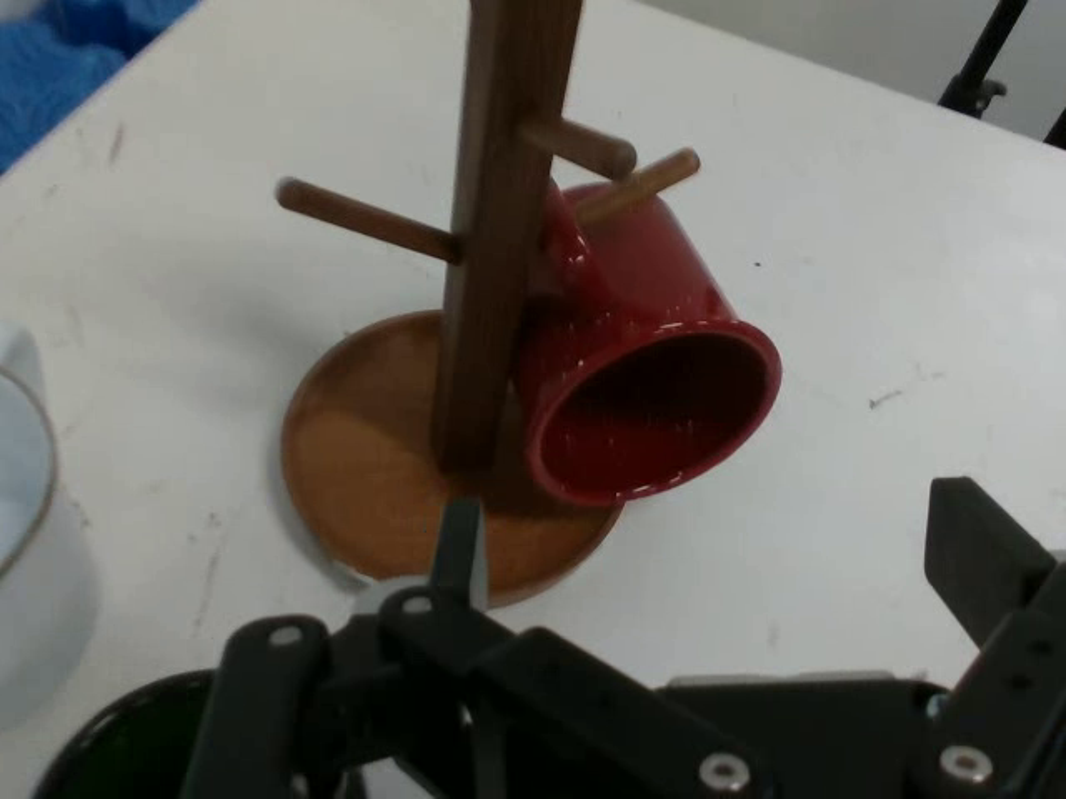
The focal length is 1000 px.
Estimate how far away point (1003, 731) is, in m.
0.098
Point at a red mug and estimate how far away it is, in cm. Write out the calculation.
Position in the image: (642, 375)
Edges: (622, 502), (676, 222)
Size in the image = √((676 − 622)² + (502 − 222)²) = 285 px
Physical size ≈ 10.9 cm
Distance from the camera = focal length × physical size ÷ size in the image = 1000 × 10.9 ÷ 285 = 38.2 cm
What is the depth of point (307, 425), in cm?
42.2
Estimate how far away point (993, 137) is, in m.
0.650
